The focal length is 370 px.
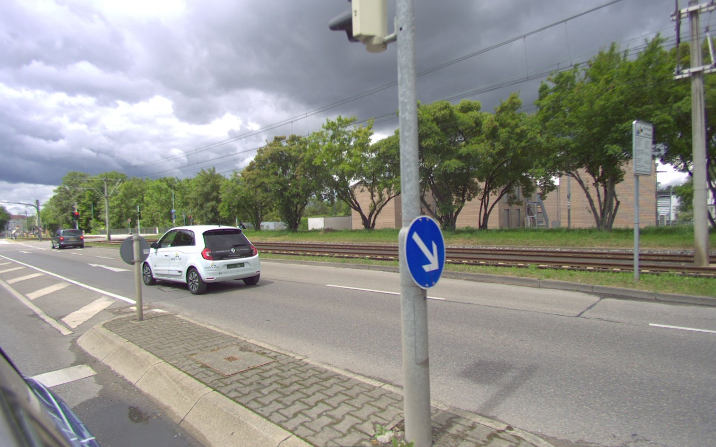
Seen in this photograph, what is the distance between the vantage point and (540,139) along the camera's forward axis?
17.6 m

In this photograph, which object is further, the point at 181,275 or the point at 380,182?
the point at 380,182

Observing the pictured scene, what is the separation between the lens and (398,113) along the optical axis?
2.15m

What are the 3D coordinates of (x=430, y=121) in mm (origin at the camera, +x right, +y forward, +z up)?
(448, 2142, 564)

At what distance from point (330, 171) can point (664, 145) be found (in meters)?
19.6

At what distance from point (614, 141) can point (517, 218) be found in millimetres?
27744

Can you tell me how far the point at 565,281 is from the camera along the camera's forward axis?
7.78m

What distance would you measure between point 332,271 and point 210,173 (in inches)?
1964

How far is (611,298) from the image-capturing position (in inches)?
265

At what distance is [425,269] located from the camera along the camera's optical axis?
33.6 ft

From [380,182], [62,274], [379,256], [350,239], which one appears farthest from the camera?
[380,182]

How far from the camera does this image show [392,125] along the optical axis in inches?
76.9

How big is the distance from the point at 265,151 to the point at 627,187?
3040cm

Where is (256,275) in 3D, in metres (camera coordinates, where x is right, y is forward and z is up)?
(-2.09, 8.09, -1.13)

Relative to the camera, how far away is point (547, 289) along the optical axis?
303 inches

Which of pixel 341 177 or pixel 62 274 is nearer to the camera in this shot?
pixel 62 274

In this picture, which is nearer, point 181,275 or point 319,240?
point 181,275

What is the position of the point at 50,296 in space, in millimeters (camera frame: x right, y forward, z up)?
(-6967, 8576, -1666)

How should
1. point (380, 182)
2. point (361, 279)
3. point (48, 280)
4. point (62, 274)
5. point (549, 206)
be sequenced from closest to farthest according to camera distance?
point (361, 279) → point (48, 280) → point (62, 274) → point (380, 182) → point (549, 206)

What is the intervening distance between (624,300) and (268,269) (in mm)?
6937

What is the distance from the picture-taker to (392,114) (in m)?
2.14

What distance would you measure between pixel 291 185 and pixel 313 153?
3.27 m

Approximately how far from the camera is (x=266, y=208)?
4093cm
